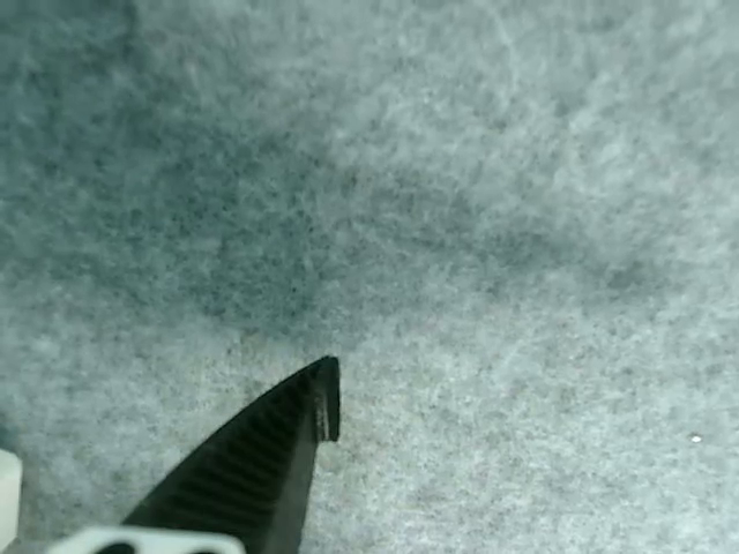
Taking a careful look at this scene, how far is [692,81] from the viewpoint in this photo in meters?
0.11

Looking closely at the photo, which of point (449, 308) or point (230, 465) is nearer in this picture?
point (230, 465)

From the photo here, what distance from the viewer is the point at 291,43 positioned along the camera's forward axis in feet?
0.35

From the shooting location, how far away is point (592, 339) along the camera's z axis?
0.13m

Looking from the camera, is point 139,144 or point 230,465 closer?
point 230,465

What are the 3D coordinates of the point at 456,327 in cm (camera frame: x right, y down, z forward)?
(1.8, 1.2, 12.7)

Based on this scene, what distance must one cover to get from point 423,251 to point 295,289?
0.03 metres

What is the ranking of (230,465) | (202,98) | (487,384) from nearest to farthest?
(230,465), (202,98), (487,384)

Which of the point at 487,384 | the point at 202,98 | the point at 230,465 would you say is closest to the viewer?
the point at 230,465

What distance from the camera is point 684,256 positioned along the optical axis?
0.400ft

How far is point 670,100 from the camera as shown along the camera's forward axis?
0.363 feet

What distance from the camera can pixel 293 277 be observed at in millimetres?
122

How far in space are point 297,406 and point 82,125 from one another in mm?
75

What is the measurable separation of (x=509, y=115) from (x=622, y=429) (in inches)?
3.41

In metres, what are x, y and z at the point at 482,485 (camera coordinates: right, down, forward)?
(0.027, 0.056, 0.142)

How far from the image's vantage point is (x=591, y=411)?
0.14 metres

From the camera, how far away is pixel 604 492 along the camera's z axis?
0.14 meters

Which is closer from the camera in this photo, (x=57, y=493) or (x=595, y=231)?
(x=595, y=231)

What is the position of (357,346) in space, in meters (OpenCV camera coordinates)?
(-0.006, 0.017, 0.128)

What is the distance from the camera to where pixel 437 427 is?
0.446 ft

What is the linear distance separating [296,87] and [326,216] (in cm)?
2.8

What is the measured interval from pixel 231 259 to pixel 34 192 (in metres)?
0.04

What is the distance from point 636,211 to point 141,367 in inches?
4.87
